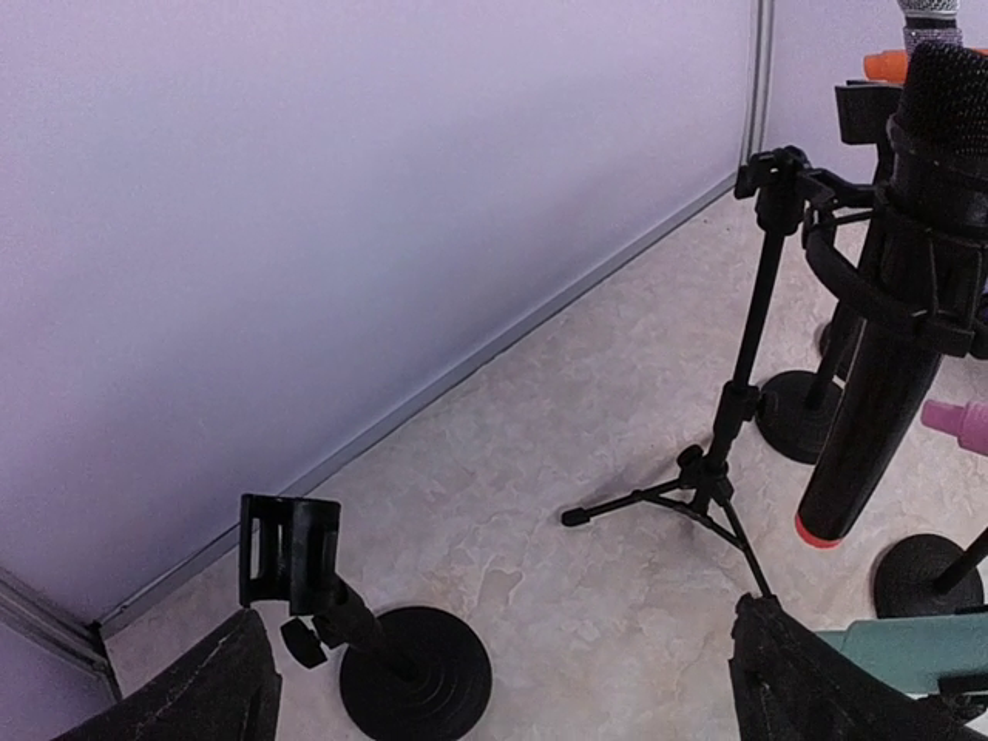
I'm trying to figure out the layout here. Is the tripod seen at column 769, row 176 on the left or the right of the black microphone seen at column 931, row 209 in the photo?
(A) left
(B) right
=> (A) left
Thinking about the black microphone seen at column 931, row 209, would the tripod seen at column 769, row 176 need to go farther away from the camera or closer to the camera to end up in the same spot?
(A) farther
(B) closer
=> (B) closer
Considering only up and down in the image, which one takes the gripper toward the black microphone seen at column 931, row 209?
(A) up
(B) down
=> (A) up
